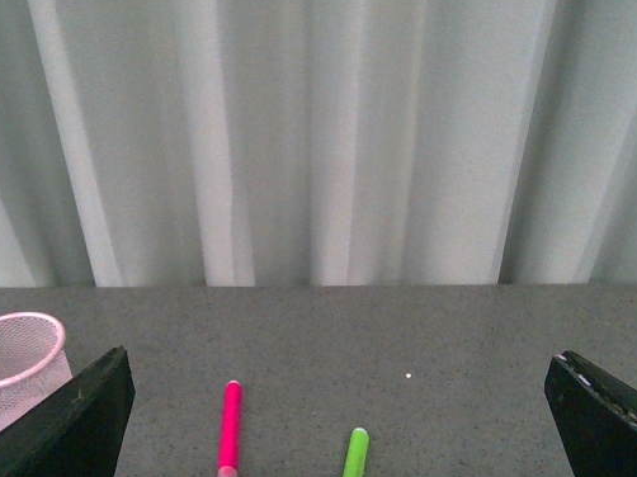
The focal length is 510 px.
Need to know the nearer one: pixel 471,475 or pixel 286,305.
pixel 471,475
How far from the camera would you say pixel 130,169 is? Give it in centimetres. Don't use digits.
fifty-eight centimetres
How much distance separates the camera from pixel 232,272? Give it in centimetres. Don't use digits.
sixty-three centimetres
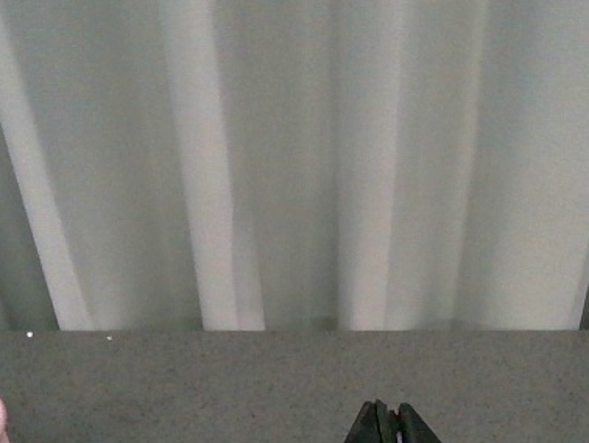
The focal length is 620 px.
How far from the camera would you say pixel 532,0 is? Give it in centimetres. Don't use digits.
forty-nine centimetres
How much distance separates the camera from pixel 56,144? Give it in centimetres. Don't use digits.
fifty-three centimetres
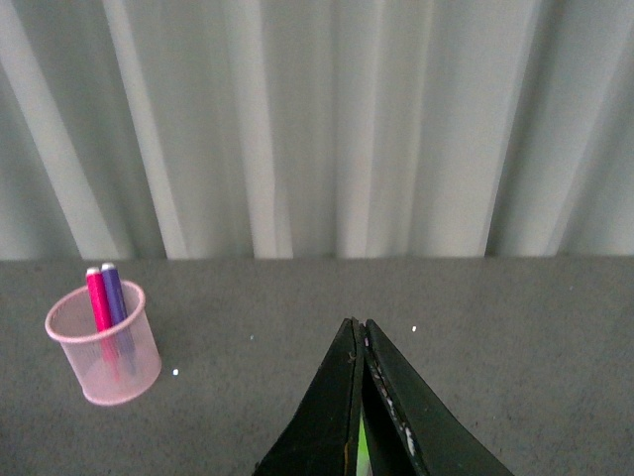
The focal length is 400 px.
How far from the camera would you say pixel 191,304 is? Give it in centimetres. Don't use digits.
fifty-four centimetres
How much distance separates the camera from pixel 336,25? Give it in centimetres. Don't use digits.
fifty centimetres
